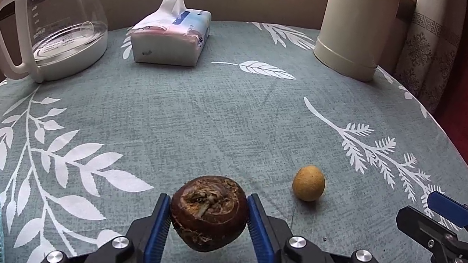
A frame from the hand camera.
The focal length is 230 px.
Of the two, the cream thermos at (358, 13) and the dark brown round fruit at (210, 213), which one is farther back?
The cream thermos is more distant.

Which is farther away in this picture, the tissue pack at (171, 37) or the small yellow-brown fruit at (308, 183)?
The tissue pack is further away.

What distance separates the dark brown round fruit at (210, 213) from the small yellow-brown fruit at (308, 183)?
My estimate is 8.5 centimeters.

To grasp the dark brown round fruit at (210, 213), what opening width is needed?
Somewhere near 3.9 centimeters.

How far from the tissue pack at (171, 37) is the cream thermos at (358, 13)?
roughly 28.4 centimeters

